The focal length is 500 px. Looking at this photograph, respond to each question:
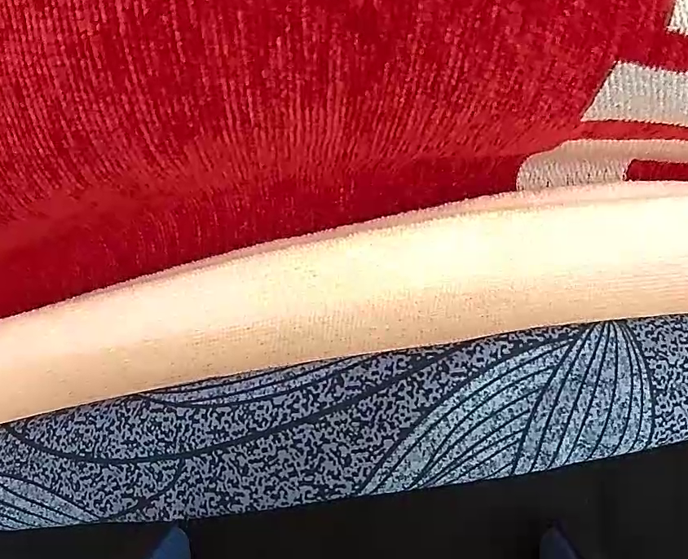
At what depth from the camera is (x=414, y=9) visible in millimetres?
98

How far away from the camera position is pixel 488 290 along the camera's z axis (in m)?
0.142

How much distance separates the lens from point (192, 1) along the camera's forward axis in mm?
91

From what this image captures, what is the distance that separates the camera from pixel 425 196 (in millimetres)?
158

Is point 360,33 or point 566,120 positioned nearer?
point 360,33

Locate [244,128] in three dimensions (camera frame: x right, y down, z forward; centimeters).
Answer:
(-2.5, -4.0, 12.4)

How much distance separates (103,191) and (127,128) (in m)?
0.026

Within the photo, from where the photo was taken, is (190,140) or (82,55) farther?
(190,140)

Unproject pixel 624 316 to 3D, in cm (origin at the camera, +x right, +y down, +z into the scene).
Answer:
(8.3, 0.8, 13.3)

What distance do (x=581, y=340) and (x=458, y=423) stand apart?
0.044 metres

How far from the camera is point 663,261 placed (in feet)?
0.456

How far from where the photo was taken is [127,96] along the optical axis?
4.27 inches

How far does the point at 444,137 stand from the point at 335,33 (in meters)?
0.047

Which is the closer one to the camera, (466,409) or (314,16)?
(314,16)

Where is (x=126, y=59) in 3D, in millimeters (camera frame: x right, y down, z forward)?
(-49, -53, 100)

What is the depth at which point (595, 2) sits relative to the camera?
0.306ft

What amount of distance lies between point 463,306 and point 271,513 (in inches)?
3.23

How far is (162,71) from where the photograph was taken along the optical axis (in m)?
0.105

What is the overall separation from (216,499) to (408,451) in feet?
0.196

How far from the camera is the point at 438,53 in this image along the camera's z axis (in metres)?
0.109

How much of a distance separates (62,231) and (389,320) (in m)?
0.108
